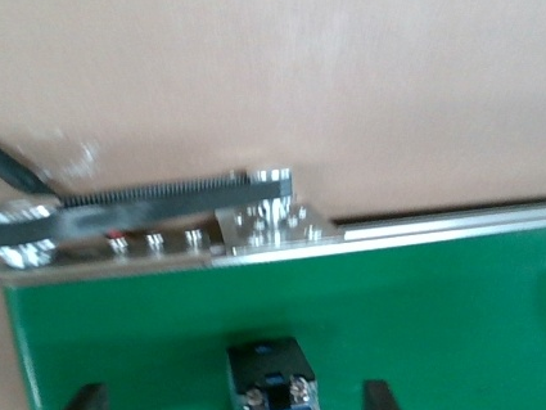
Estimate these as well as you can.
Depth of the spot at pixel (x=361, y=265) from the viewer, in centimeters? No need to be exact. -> Estimated at 21 centimeters.
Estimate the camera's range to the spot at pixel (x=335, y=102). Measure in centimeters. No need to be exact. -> Depth: 26 centimeters.
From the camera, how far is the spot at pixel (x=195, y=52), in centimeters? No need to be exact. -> It's 24 centimeters away.
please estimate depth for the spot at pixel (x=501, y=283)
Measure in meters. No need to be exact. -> I'd say 0.22 meters.
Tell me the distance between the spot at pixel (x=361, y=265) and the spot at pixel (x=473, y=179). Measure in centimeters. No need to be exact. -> It comes to 12 centimeters.
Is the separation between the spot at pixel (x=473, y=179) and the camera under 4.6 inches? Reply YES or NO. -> NO.
